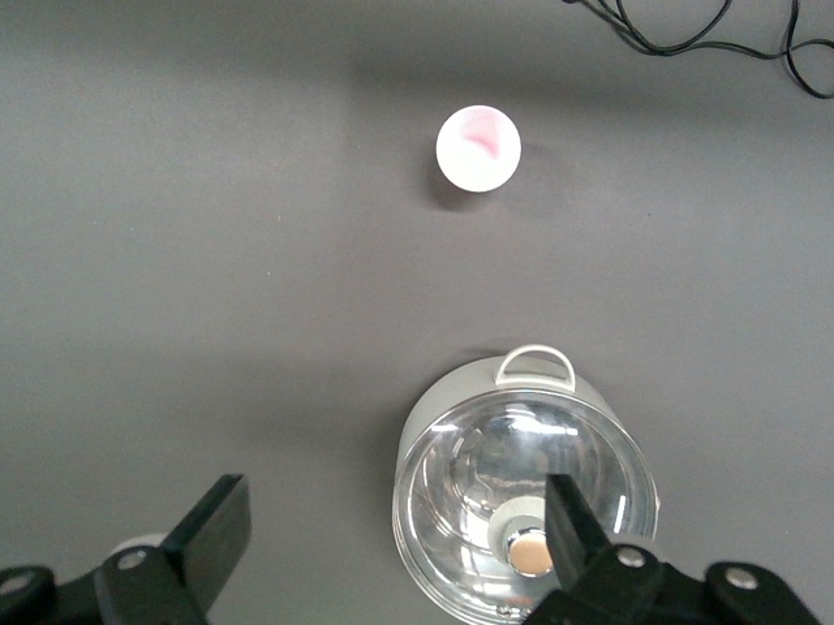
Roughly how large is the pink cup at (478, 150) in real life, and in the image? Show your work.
Real span ≈ 8.1 cm
Edge pixels: (478, 106), (478, 193)
Span in pixels = 193 - 106 = 87 px
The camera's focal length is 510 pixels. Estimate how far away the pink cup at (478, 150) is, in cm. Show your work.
Depth = focal length × real span / span in pixels = 510 × 8.1 / 87 = 47.5 cm
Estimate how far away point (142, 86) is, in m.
0.544
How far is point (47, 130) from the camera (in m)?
0.554
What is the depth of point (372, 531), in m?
0.607
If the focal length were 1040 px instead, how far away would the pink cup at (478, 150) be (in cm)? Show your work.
Depth = focal length × real span / span in pixels = 1040 × 8.1 / 87 = 96.8 cm
